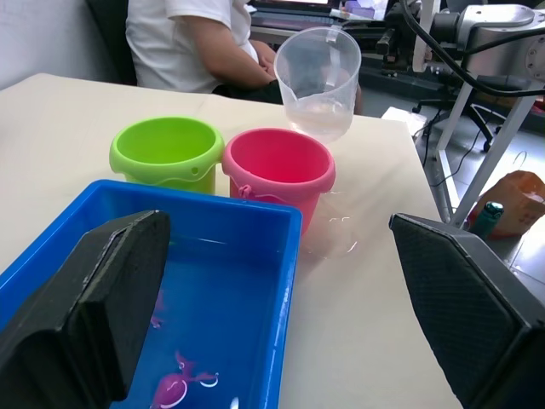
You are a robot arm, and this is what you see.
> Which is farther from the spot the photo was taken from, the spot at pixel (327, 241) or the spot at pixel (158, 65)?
the spot at pixel (158, 65)
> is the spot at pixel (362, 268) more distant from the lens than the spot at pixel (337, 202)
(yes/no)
no
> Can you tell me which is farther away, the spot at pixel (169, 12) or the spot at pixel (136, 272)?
the spot at pixel (169, 12)
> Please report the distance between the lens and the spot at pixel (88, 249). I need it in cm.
6.5cm
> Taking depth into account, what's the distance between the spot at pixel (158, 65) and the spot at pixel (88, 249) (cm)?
100.1cm
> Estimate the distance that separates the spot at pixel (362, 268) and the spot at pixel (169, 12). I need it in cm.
80.6cm
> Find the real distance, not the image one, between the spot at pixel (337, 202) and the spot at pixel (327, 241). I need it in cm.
8.1cm
